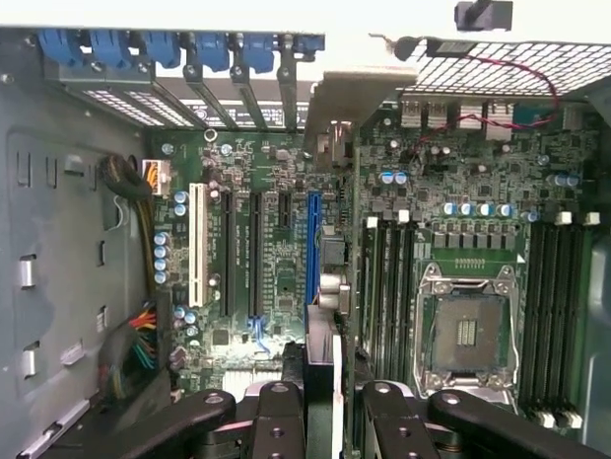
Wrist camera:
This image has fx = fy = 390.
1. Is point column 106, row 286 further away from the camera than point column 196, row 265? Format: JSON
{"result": false}
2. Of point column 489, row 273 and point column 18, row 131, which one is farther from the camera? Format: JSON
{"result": "point column 489, row 273"}
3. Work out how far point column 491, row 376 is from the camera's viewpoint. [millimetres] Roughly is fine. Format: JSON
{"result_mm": 286}
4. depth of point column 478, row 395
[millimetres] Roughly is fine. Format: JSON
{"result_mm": 281}
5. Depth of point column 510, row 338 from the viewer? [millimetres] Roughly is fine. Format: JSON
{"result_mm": 288}
